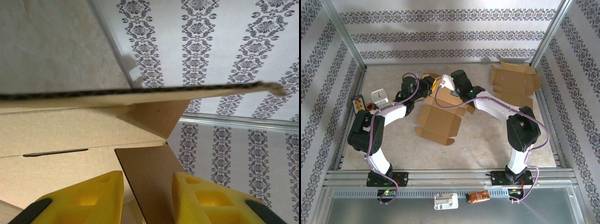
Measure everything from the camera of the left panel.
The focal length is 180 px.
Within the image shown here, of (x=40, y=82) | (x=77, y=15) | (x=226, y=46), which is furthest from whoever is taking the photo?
(x=226, y=46)

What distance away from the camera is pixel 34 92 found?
0.791 ft

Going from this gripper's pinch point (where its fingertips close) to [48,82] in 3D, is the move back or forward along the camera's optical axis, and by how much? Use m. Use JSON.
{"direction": "forward", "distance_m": 0.170}

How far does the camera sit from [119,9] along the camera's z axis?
385mm

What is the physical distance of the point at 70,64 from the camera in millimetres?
308

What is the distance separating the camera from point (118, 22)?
419mm

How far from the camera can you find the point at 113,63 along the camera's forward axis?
1.540 feet

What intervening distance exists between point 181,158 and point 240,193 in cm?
71.7

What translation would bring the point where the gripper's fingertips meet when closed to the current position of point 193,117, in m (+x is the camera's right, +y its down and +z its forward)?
(0.205, -0.018, 0.707)

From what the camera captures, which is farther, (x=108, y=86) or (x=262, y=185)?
(x=262, y=185)

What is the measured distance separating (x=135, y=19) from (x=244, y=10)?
22.0cm

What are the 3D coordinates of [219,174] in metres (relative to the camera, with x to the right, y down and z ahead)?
(0.283, 0.236, 0.709)

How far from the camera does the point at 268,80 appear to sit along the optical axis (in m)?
0.517

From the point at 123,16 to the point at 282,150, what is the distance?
0.742m

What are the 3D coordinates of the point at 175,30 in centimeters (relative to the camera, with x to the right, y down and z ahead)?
(6.6, -18.9, 41.6)

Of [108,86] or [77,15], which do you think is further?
[108,86]

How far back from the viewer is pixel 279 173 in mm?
672

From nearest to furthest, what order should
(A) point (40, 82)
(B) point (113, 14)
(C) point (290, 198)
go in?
(A) point (40, 82) → (B) point (113, 14) → (C) point (290, 198)

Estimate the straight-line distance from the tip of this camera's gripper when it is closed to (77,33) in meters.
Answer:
0.308

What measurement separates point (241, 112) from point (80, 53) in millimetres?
634

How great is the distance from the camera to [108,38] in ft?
1.484

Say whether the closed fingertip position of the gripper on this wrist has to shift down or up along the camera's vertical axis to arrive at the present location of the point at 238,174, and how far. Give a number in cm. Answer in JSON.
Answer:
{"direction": "down", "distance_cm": 19.9}

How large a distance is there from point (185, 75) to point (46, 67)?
40.9 centimetres

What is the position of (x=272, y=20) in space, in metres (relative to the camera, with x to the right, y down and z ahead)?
(0.245, -0.181, 0.354)

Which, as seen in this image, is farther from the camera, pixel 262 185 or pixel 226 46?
pixel 262 185

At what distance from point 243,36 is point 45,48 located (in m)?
0.388

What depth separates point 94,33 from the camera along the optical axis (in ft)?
1.220
